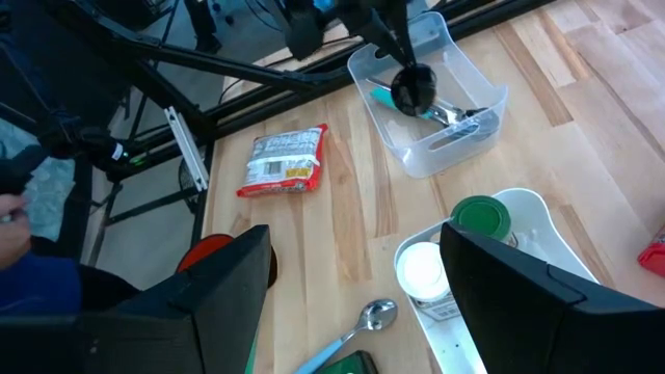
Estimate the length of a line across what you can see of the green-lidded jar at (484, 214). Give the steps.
Real size: about 4.1 cm
Edge pixels: (457, 205), (510, 224)
Apparent size = sqrt((510 - 457)^2 + (224 - 205)^2) = 56 px
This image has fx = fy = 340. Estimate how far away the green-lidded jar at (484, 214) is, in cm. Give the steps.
Distance from the camera = focal length * real size / apparent size = 340 * 4.1 / 56 = 24.9 cm
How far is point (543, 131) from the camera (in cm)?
38.9
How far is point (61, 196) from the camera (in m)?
2.141
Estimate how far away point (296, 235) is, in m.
0.466
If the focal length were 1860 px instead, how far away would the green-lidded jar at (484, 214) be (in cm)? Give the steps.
Distance from the camera = focal length * real size / apparent size = 1860 * 4.1 / 56 = 136.2 cm
